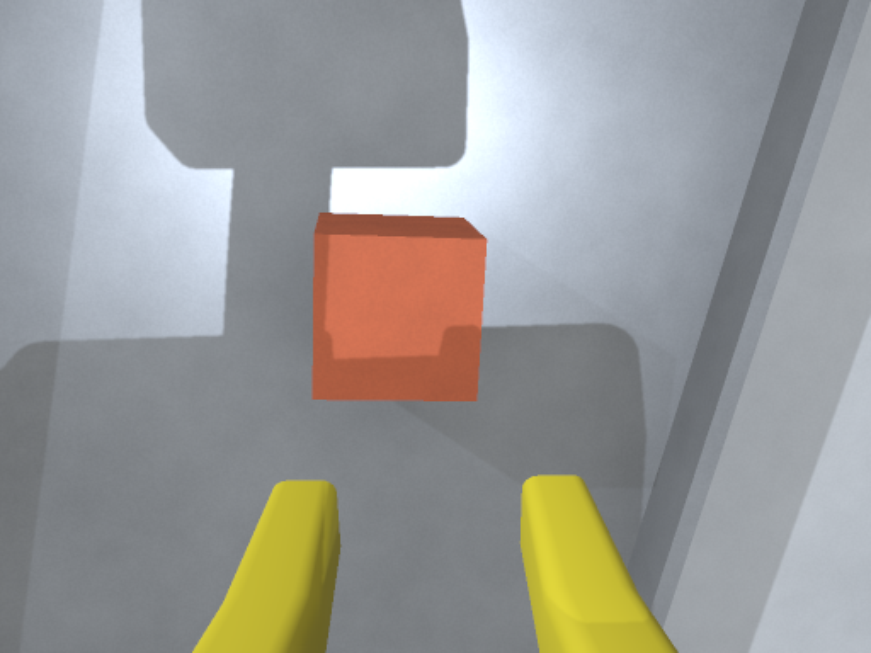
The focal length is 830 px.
### How far should I advance the hand so its fingertips are level with the cube, in centimeters?
10.2 cm.

### Compute the x-y correction (tool frame, no approach) needed to point the gripper at the point at [198, 562]. Answer in centimeters.
7.0 cm to the left; 10.8 cm down.

### Along the gripper's forward direction, how far do the fingertips have left to the tray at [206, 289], in centimeters?
13.8 cm.

